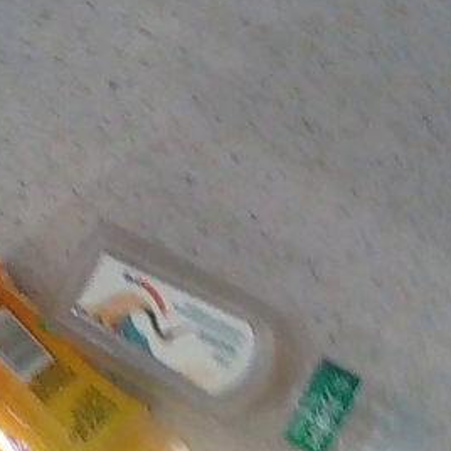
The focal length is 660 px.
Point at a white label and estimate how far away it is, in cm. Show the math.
Position in the image: (204, 342)
Edges: (87, 281), (250, 369)
Size in the image = √((250 − 87)² + (369 − 281)²) = 185 px
Physical size ≈ 7.8 cm
Depth = focal length × physical size ÷ size in the image = 660 × 7.8 ÷ 185 = 27.8 cm
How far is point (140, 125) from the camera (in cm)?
35.8
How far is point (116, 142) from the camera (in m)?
0.358
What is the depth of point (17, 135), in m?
0.371
